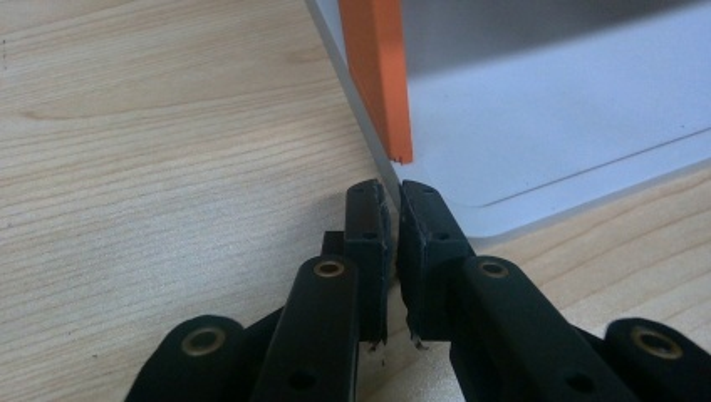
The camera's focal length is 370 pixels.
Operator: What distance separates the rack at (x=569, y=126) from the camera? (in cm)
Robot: approx. 12.6 cm
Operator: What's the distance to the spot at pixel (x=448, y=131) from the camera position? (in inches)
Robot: approx. 4.9 in
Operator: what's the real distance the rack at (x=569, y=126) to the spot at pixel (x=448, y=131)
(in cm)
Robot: approx. 4.3 cm
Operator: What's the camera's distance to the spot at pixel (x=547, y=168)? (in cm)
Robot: approx. 11.9 cm
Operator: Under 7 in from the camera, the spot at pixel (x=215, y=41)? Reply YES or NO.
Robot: YES
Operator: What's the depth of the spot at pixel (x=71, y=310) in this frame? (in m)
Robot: approx. 0.100 m
